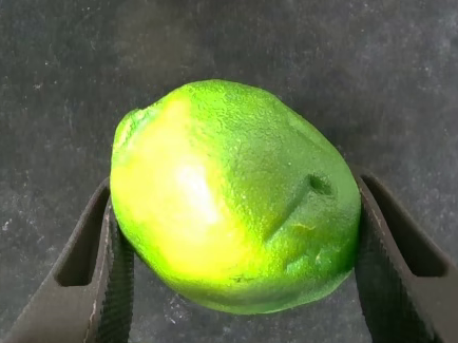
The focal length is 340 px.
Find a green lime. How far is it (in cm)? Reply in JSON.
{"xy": [235, 195], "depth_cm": 7.5}
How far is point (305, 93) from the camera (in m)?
0.133
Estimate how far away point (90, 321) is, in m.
0.072
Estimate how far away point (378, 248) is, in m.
0.087
